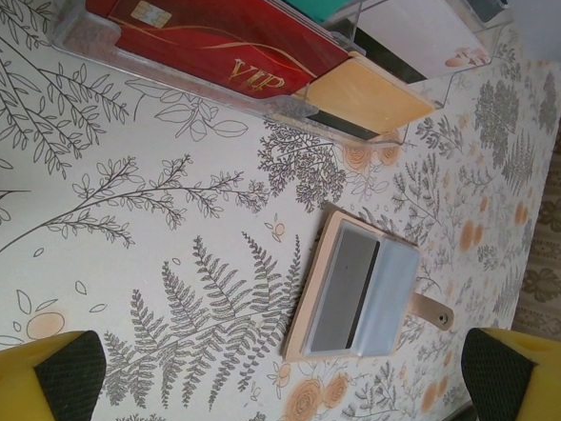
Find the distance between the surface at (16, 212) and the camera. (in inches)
Estimated at 5.0in.
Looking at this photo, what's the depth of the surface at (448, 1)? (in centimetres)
Maybe 15.9cm.
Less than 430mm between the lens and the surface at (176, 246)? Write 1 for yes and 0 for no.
1
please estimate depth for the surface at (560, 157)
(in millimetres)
Estimated at 731mm.
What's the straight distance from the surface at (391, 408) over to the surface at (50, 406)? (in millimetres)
385mm or so.
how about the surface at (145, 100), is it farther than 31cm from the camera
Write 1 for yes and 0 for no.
0
